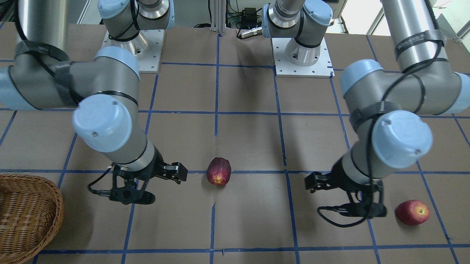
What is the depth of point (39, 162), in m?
0.84
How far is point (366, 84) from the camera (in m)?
0.43
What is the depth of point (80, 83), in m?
0.42
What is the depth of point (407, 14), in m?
0.49
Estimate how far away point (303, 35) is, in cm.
97.1
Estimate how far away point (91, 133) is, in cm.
35.8
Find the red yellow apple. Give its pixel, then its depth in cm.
(410, 212), 75.7 cm
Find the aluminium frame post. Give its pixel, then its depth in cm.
(218, 7), 108.5 cm
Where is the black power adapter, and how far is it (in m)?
(249, 14), 2.247 m
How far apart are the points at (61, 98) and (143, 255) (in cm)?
49.6
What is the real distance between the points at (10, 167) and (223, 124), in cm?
70.8
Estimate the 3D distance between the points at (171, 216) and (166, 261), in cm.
12.5
